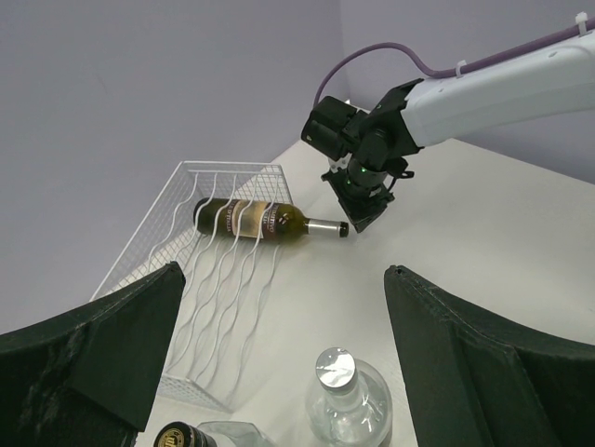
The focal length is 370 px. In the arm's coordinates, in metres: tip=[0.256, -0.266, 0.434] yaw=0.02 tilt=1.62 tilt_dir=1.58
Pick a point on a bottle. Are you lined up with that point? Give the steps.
Bottle: pixel (348, 398)
Going straight down, the gripper lands at: (344, 437)
Offset right in the image ≈ 0.009 m
Offset up in the image ≈ 0.018 m
Image right, in the arm's axes = (cos(yaw), sin(yaw)) = (cos(0.02), sin(0.02)) = (1.000, 0.020)
Image up, in the arm's axes = (-sin(yaw), cos(yaw)) = (-0.020, 1.000)
Move = offset right × image right + offset up × image up = 0.009 × (1.000, 0.020) + 0.018 × (-0.020, 1.000) = (0.009, 0.018) m
New position = tip + move = (0.256, -0.266) + (0.009, 0.018) = (0.265, -0.248) m
Distance to move = √(0.009² + 0.018²) = 0.02012 m
Lined up (within 0.02 m)? 0.02012 ≥ 0.02, so no
